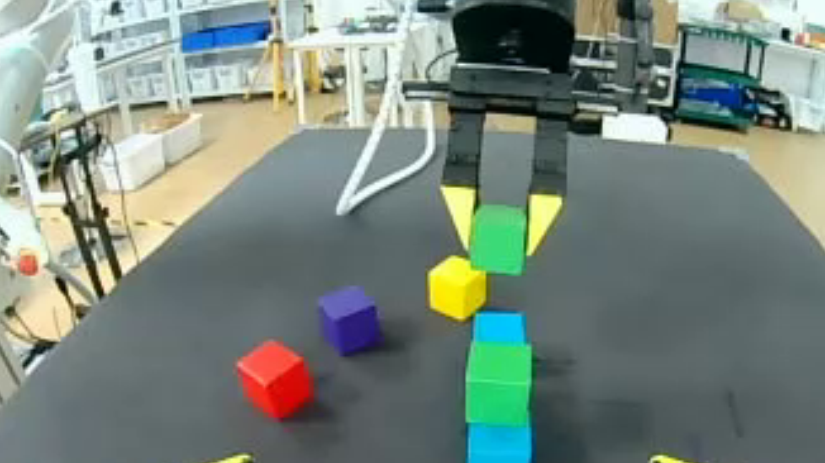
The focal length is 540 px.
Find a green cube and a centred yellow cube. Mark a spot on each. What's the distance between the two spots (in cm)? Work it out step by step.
Green cube: at (497, 365), depth ≈ 25.0 cm
Centred yellow cube: at (451, 282), depth ≈ 37.1 cm
Gap in the image plane ≈ 4.6 cm
Depth gap = 37.1 - 25.0 = 12.1 cm
Total distance = sqrt(gap in the image plane^2 + depth gap^2) = sqrt(4.6^2 + 12.1^2) = 12.9 cm
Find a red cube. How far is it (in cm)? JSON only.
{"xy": [279, 385], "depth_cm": 28.5}
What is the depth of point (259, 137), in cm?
327.3
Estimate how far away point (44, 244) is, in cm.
49.5
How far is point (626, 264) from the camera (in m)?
0.45
